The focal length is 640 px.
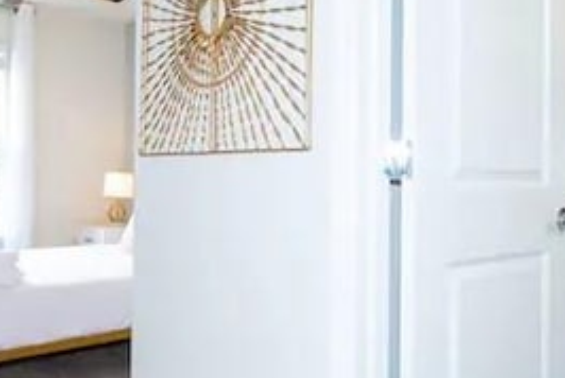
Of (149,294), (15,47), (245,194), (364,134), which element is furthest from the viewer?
(15,47)

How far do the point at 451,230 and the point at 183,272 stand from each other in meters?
0.80

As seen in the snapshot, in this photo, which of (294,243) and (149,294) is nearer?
(294,243)

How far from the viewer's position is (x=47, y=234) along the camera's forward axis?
17.7ft

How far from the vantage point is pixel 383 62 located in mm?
1498

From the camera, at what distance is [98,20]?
5.67 metres

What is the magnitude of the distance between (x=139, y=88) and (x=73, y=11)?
146 inches

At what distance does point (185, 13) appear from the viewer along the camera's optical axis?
1.97 m

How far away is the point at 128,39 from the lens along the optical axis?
586 cm

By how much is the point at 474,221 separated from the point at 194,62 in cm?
92

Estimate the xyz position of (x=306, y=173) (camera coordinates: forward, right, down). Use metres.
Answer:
(1.59, 0.05, -0.04)

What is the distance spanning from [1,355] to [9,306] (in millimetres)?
220

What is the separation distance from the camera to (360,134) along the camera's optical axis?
149cm

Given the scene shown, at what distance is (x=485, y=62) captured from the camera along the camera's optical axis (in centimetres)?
171

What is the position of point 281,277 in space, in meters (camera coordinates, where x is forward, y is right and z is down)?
(1.65, -0.01, 0.22)

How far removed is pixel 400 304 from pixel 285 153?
1.50 ft

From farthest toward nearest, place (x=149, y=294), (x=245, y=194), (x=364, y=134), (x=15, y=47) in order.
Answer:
(x=15, y=47), (x=149, y=294), (x=245, y=194), (x=364, y=134)

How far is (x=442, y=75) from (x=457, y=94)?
75mm

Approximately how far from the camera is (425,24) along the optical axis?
154cm

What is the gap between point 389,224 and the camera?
5.03ft

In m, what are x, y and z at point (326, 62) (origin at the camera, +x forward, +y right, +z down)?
(1.55, 0.10, -0.31)

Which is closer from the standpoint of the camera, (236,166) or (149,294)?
(236,166)

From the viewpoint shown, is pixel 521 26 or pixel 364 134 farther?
pixel 521 26
